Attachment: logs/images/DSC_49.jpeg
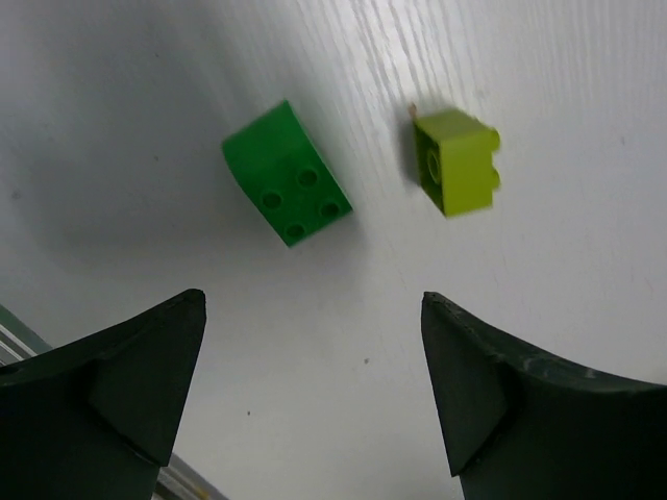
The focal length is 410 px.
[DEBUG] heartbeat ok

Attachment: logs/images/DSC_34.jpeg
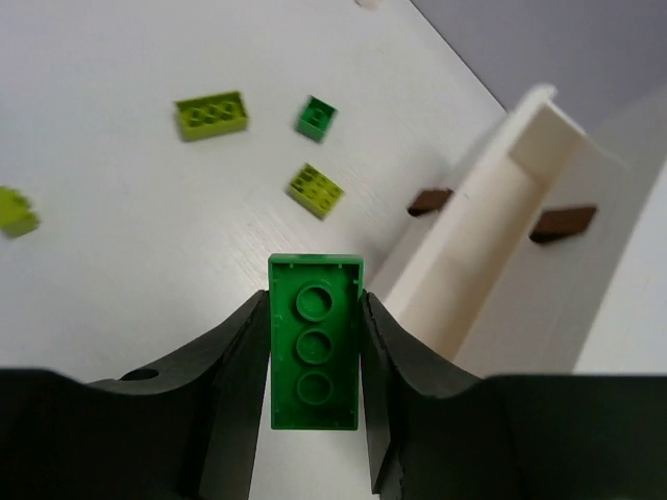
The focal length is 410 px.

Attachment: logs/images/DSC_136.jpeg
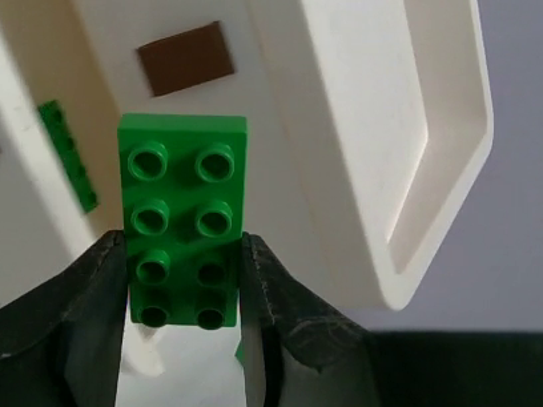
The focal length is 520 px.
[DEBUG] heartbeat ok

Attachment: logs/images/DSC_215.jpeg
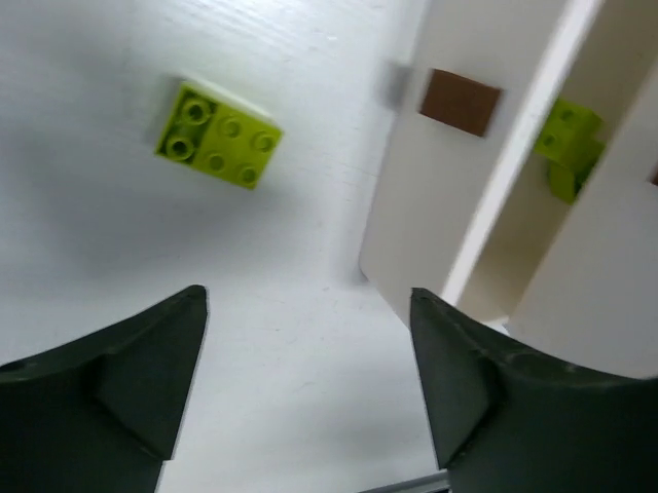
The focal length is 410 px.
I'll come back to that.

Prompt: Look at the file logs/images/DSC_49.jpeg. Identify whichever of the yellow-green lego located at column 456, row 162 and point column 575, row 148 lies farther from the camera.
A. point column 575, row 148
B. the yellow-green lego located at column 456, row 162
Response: A

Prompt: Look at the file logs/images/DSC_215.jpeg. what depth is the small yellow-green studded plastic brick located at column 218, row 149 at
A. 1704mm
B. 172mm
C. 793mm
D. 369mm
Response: B

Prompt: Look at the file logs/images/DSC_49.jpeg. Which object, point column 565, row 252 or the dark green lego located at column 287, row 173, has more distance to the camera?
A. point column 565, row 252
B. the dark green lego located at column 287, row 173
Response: A

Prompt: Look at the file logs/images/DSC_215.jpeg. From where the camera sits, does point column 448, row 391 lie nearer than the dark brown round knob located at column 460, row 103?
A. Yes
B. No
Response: A

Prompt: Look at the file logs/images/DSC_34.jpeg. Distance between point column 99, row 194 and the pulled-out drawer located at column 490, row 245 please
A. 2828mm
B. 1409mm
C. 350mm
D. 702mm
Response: C

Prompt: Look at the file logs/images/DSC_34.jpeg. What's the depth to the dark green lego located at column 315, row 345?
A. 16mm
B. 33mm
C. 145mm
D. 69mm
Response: C

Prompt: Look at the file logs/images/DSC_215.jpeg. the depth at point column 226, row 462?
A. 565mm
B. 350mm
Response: B

